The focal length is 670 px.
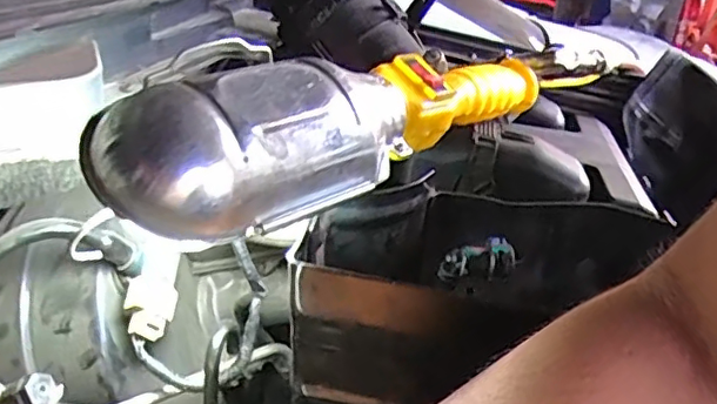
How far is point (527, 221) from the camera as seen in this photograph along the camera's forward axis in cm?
39.6

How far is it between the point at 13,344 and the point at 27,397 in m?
0.11

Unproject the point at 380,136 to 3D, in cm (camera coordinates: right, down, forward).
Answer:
(1.1, -3.4, 34.8)

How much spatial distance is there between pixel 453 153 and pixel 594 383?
240 mm

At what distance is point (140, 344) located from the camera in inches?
15.74

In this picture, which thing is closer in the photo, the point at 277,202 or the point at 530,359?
the point at 530,359

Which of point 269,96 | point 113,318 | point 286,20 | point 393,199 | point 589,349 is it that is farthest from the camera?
point 286,20

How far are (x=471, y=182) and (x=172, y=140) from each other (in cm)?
22.5

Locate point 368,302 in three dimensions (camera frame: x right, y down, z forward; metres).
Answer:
(0.004, 0.043, 0.289)

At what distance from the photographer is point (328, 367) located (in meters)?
0.33

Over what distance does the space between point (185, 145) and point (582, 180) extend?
0.28 m

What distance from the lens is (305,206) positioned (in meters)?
0.30

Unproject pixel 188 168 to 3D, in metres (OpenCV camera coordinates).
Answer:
(-0.067, -0.013, 0.265)

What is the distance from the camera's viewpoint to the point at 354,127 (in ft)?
1.06

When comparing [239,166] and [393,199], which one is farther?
[393,199]

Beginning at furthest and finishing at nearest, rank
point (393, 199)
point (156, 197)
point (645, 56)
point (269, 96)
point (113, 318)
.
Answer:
1. point (645, 56)
2. point (113, 318)
3. point (393, 199)
4. point (269, 96)
5. point (156, 197)

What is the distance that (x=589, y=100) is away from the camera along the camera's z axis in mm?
651

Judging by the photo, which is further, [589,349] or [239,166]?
[239,166]

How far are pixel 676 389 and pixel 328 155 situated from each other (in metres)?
0.17

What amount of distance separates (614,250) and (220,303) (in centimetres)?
26.0

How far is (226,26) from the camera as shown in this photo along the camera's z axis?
57.3 cm

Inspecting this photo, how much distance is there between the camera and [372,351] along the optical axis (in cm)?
31.9

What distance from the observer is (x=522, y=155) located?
0.44 m
